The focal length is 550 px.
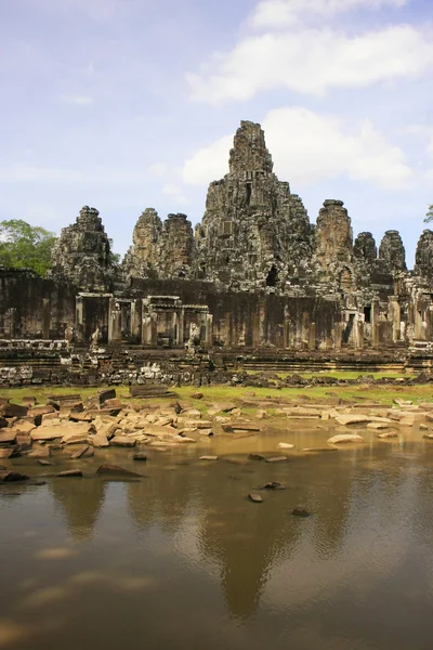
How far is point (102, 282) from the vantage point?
25234mm

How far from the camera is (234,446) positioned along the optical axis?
8.12m

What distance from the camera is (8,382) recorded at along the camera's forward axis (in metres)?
14.7

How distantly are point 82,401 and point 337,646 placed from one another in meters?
9.76

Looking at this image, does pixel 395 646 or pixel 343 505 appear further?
pixel 343 505

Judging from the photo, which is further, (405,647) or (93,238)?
(93,238)

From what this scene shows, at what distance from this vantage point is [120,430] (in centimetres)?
877

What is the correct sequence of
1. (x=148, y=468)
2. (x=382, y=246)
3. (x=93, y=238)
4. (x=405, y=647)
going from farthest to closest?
(x=382, y=246), (x=93, y=238), (x=148, y=468), (x=405, y=647)

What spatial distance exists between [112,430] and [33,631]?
516 cm

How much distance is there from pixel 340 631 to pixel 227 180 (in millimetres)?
41831

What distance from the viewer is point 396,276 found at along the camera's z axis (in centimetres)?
2727

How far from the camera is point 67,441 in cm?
789

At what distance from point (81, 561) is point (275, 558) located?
146 centimetres

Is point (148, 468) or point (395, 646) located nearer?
point (395, 646)

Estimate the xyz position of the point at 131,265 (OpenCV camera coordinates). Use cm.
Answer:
(-617, -428, 4016)

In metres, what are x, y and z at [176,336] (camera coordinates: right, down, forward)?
(-1.74, 0.50, 24.28)

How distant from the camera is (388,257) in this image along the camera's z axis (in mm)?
47688

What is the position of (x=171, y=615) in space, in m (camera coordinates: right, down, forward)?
(-0.27, 1.76, 3.35)

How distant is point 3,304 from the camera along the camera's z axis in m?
22.0

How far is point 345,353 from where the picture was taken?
2320 centimetres

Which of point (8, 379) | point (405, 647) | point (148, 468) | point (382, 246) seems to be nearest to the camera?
point (405, 647)

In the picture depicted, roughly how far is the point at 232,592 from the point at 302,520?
5.00 ft

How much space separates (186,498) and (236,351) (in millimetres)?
15782
